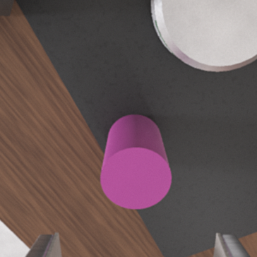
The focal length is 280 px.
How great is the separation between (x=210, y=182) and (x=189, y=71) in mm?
102

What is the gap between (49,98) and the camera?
222 millimetres

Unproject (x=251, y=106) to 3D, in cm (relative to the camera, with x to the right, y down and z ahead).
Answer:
(9.9, -1.7, 22.2)

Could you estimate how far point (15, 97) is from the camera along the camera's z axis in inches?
8.73

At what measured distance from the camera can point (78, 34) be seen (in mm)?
204

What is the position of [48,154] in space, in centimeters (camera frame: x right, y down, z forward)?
(-6.9, 2.2, 23.9)

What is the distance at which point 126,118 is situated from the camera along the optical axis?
0.218 meters

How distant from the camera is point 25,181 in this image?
0.816 feet

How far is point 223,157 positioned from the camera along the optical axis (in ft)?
0.781

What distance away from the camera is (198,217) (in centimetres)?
26.1

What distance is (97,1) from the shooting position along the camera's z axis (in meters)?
0.196

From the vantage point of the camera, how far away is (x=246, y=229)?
0.871 ft

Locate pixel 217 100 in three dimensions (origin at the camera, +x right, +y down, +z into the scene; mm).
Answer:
(71, -22, 221)

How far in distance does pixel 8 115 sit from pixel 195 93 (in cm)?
15.1
